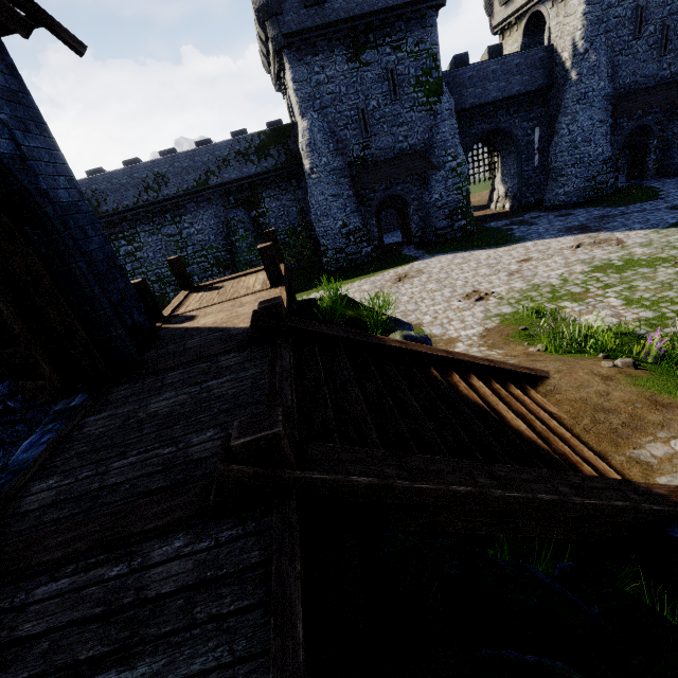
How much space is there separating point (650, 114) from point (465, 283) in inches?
961

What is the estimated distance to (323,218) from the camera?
24.2 meters

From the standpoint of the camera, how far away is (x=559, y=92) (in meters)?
25.8

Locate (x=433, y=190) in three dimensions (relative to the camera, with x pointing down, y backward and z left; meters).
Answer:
(-10.87, -24.77, -6.93)

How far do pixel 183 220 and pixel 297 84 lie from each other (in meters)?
12.7

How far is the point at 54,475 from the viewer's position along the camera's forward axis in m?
3.49

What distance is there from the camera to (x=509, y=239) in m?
21.8

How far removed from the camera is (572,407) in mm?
5434

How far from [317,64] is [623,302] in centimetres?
2165

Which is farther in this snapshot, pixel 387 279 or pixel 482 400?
pixel 387 279

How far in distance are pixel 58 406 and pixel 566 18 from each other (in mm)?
35929

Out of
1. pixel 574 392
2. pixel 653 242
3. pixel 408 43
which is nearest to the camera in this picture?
pixel 574 392

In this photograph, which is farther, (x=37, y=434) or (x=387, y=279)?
(x=387, y=279)

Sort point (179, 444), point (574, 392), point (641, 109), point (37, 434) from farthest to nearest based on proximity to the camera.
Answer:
1. point (641, 109)
2. point (574, 392)
3. point (37, 434)
4. point (179, 444)

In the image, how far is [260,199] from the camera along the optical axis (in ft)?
87.1

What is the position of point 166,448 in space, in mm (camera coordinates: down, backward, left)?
(1107, -3422, 1738)

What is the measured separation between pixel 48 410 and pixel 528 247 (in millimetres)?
20982

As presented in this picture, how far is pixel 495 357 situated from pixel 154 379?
26.9ft

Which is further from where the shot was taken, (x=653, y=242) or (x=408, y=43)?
(x=408, y=43)

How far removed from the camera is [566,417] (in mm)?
5223

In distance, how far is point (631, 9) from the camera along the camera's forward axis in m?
22.6

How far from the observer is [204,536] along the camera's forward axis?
7.86 ft

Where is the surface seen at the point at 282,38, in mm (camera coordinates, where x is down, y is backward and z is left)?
(-17691, -19969, 3339)
